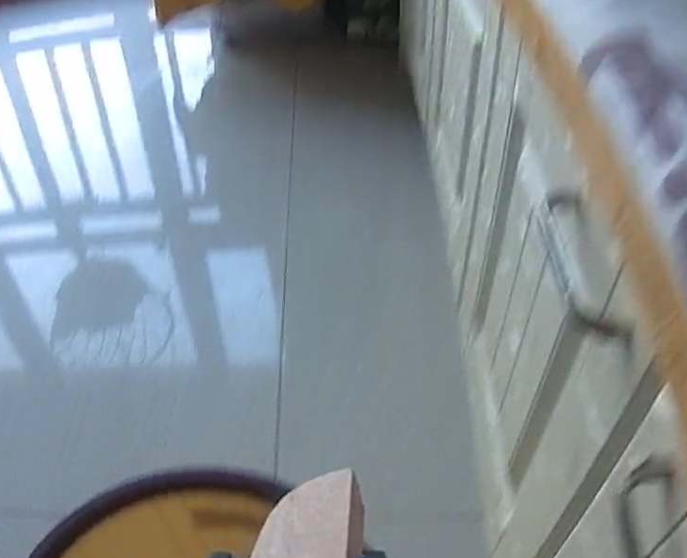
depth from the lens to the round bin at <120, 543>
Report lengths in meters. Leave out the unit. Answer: 0.437
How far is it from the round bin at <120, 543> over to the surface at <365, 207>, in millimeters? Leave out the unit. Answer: 677
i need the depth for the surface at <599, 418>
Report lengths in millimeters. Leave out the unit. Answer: 339
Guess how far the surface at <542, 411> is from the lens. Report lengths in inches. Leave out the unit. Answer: 17.5
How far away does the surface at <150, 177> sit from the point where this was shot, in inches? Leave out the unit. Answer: 43.3
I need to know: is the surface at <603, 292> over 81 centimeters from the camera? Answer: No.
